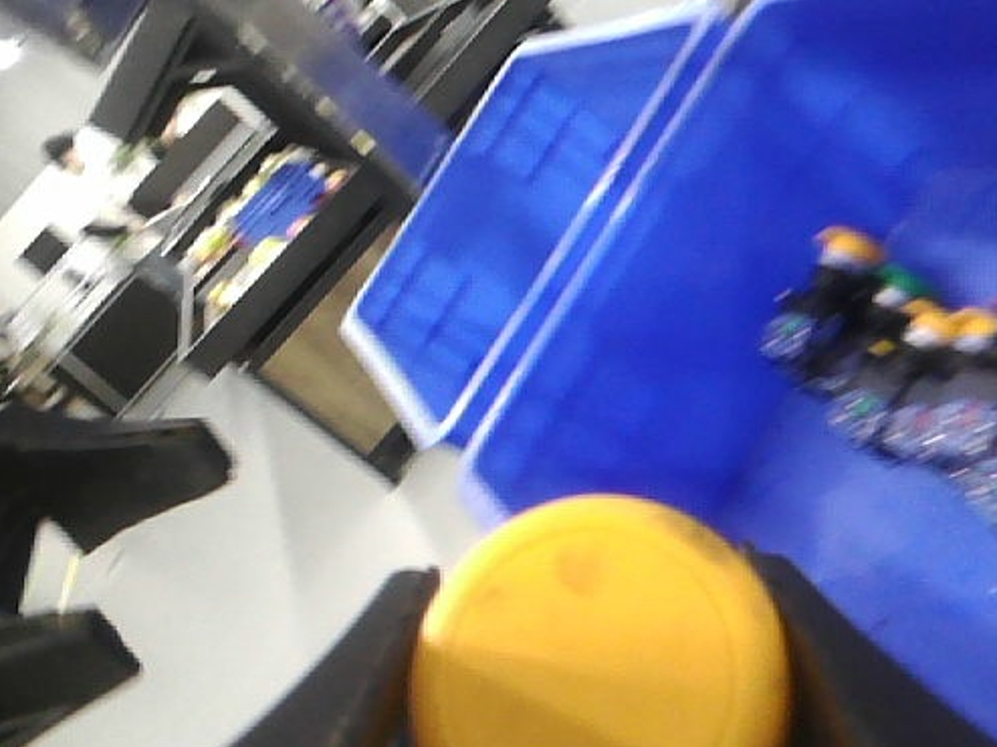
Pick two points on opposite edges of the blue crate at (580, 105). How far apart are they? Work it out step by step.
Actual size ≈ 32.6 cm
Opposite edges: (392, 400), (632, 21)
Size in pixels = sqrt((632 - 392)^2 + (400 - 21)^2) = 449 px
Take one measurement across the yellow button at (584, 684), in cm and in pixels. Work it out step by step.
Actual size ≈ 3.5 cm
Opposite edges: (412, 684), (790, 684)
Size in pixels = 790 - 412 = 378 px
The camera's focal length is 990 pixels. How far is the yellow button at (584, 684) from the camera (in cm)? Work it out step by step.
Distance = focal length * actual size / size in pixels = 990 * 3.5 / 378 = 9.2 cm
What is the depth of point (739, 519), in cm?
59.1
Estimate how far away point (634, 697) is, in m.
0.092
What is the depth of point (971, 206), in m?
0.567
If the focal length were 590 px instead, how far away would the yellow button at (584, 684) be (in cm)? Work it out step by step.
Distance = focal length * actual size / size in pixels = 590 * 3.5 / 378 = 5.5 cm
